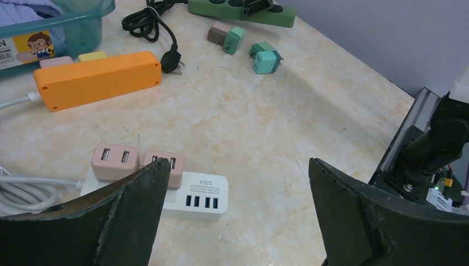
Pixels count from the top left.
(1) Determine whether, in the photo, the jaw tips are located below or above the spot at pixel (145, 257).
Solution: The jaw tips appear above the spot at pixel (145, 257) in the photo.
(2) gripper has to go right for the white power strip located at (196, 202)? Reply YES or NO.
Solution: NO
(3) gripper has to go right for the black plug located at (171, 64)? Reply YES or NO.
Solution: NO
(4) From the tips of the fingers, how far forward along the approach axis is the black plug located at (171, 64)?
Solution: About 265 mm.
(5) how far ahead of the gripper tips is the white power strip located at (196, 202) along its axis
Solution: 34 mm more.
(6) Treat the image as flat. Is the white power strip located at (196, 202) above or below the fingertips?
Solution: The white power strip located at (196, 202) appears below the fingertips in the image.
